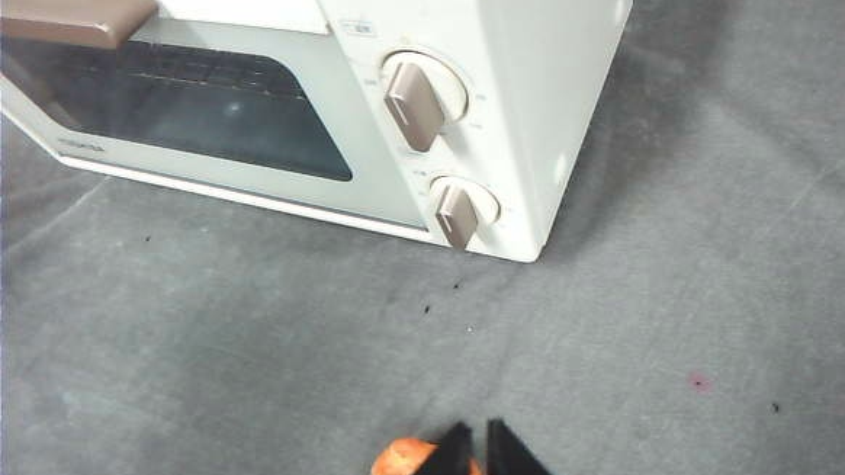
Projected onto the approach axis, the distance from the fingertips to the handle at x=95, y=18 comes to 6.9 inches.
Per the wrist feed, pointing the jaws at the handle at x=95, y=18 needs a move up.
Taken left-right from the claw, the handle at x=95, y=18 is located 5.9 inches to the left.
